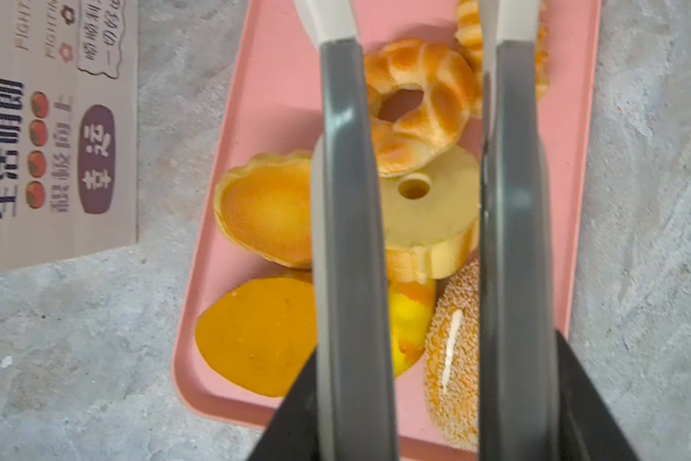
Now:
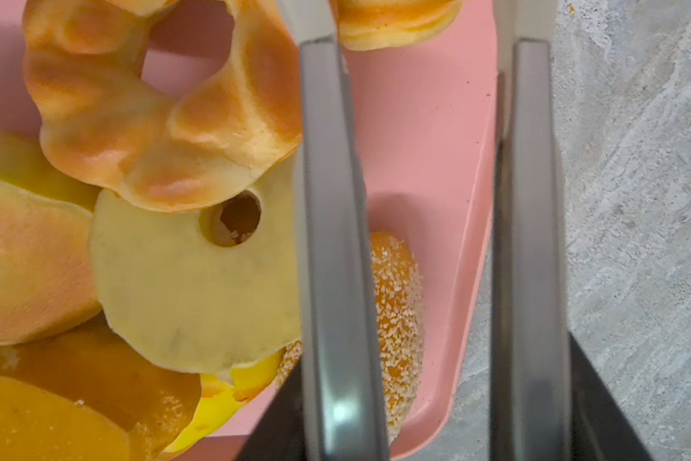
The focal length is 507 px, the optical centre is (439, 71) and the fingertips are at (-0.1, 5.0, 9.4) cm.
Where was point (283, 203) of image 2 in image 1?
[441, 181]
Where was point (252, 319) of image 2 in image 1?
[424, 229]
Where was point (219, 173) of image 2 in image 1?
[415, 146]
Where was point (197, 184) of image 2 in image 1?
[403, 151]
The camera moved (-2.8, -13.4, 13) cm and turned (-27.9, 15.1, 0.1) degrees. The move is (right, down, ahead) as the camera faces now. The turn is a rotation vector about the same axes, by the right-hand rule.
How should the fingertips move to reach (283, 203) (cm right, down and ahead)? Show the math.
In image 1: (441, 181)
Lens distortion: small
Without the rotation = (441, 181) rotated by (27.9, -15.1, -0.1) degrees = (300, -73)
Disparity in y = -73 - 203 = -276 px
Pixels from centre = -73 - 71 = -144 px
Depth = (focal length × move down - pixels from centre × move ahead) / disparity = (507 × (-13.4) - (-144) × 13) / (-276) = (-6793.8 - (-1872)) / (-276) = -4921.8 / (-276) = 17.8 cm
Right of the camera ≈ -5.4 cm
Down from the camera ≈ 4.3 cm
Offset = (right, down, depth) - fingertips = (-5.4, 4.3, 17.8) - (-0.1, 5.0, 9.4) = (-5.3, -0.7, 8.4) cm
Between the fingers? no
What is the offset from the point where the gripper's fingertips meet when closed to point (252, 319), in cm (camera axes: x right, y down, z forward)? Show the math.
In image 1: (424, 229)
Lens distortion: small
Without the rotation = (424, 229) rotated by (27.9, -15.1, -0.1) degrees = (286, -24)
Disparity in y = -24 - 319 = -343 px
Pixels from centre = -24 - 71 = -95 px
Depth = (focal length × move down - pixels from centre × move ahead) / disparity = (507 × (-13.4) - (-95) × 13) / (-343) = (-6793.8 - (-1235)) / (-343) = -5558.8 / (-343) = 16.2 cm
Right of the camera ≈ -5.9 cm
Down from the camera ≈ 7.4 cm
Offset = (right, down, depth) - fingertips = (-5.9, 7.4, 16.2) - (-0.1, 5.0, 9.4) = (-5.8, 2.4, 6.8) cm
Between the fingers? no
